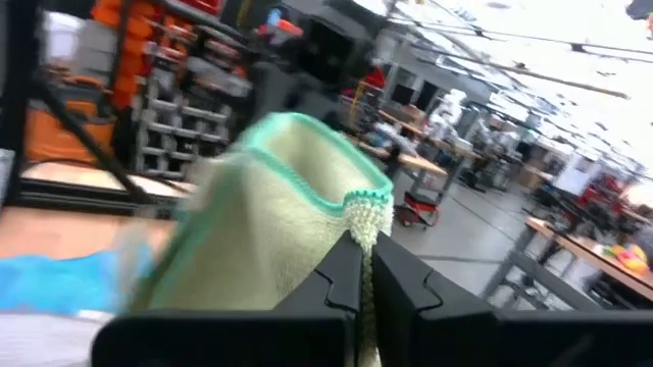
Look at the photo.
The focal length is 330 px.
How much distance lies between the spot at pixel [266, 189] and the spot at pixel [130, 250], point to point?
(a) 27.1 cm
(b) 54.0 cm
(b) 54.0 cm
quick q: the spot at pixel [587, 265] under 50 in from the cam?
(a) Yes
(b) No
(b) No
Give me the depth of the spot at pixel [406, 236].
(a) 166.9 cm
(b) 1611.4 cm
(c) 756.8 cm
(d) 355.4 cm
(d) 355.4 cm
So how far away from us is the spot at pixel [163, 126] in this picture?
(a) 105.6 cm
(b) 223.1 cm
(b) 223.1 cm
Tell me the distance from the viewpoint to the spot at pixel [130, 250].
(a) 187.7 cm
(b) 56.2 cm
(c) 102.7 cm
(b) 56.2 cm
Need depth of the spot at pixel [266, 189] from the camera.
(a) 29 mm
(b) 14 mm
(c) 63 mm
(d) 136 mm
(d) 136 mm
